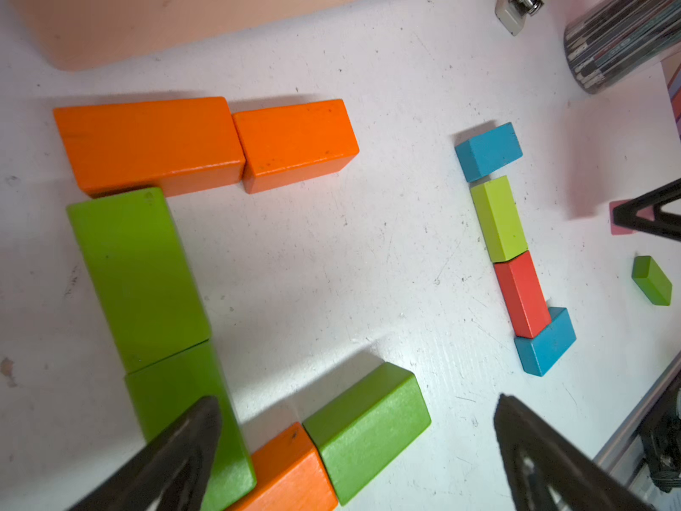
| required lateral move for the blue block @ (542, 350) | right |
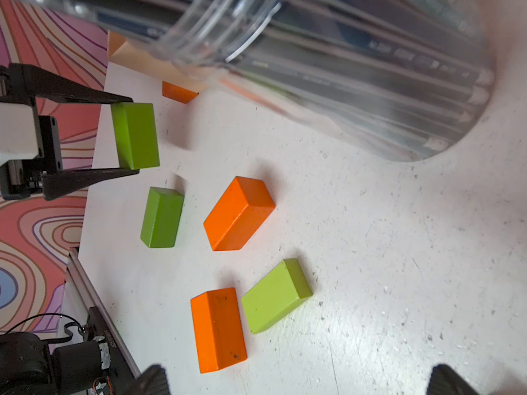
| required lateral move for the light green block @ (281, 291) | left |
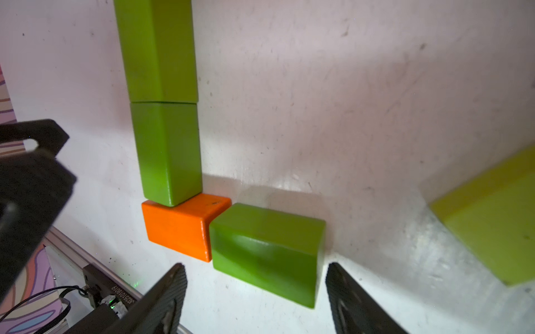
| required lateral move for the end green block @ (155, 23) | left |
